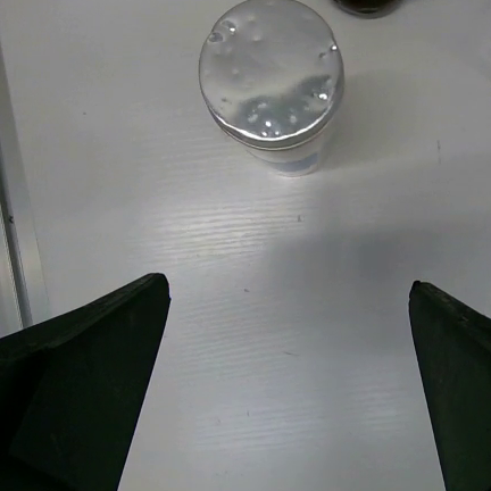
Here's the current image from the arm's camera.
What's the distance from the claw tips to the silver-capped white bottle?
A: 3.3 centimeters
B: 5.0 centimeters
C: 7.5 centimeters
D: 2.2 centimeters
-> C
